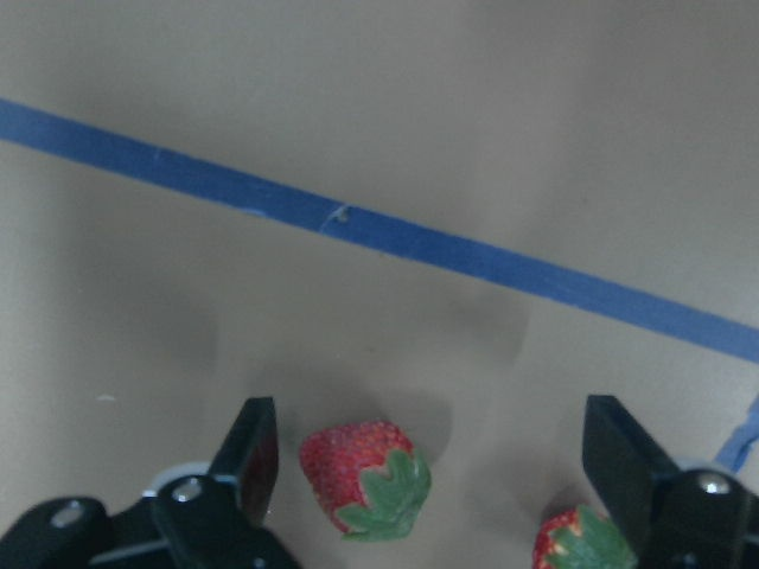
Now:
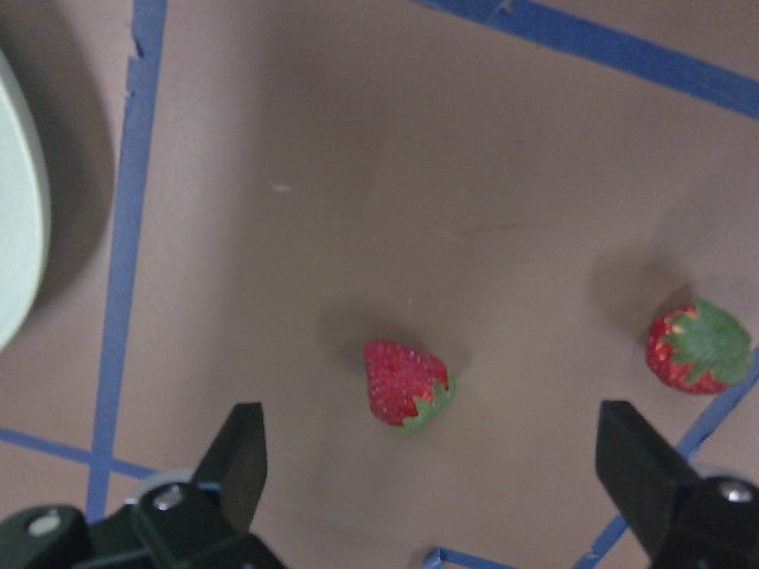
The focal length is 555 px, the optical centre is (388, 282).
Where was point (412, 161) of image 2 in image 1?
[251, 372]
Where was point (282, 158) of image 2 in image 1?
[101, 372]
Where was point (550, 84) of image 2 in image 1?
[396, 294]
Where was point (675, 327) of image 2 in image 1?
[557, 546]
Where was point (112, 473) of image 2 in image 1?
out of view
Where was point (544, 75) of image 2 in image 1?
[388, 285]
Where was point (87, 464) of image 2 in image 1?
out of view
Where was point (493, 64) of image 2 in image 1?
[330, 275]
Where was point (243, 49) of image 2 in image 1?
[42, 262]
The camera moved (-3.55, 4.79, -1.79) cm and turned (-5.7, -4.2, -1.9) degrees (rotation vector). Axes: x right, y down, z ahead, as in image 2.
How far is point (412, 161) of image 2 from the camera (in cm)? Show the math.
In image 1: (251, 372)
Lens distortion: small
Without the rotation = (251, 372) rotated by (5.7, 4.2, 1.9) degrees = (293, 311)
Parallax in y = 311 − 161 = 150 px
Pixels from centre = 311 − 282 = 29 px
Depth = (focal length × move down − pixels from centre × move ahead) / parallax = (555 × 4.79 − 29 × (-1.79)) / 150 = (2658.45 − (-51.91)) / 150 = 2710.36 / 150 = 18.1 cm
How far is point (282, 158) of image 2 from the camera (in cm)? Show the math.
In image 1: (101, 372)
Lens distortion: small
Without the rotation = (101, 372) rotated by (5.7, 4.2, 1.9) degrees = (152, 306)
Parallax in y = 306 − 158 = 148 px
Pixels from centre = 306 − 282 = 24 px
Depth = (focal length × move down − pixels from centre × move ahead) / parallax = (555 × 4.79 − 24 × (-1.79)) / 148 = (2658.45 − (-42.96)) / 148 = 2701.41 / 148 = 18.3 cm
